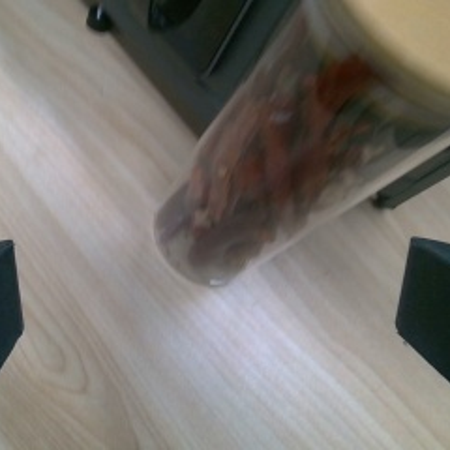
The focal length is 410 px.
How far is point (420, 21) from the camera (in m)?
0.098
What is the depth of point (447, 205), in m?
0.313
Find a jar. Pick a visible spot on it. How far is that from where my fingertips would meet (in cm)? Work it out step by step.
Where the fingertips would meet: at (202, 248), depth ≈ 11.2 cm
Jar: at (381, 72), depth ≈ 9.8 cm
Forward = object depth − fingertip depth = 9.8 − 11.2 = -1.4 cm
Right of the fingertips ≈ 4.2 cm
Down from the fingertips ≈ -4.3 cm
Straight-line distance = √(forward² + right² + down²) = √((-1.4)² + 4.2² + (-4.3)²) = 6.2 cm
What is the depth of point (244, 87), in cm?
14.5
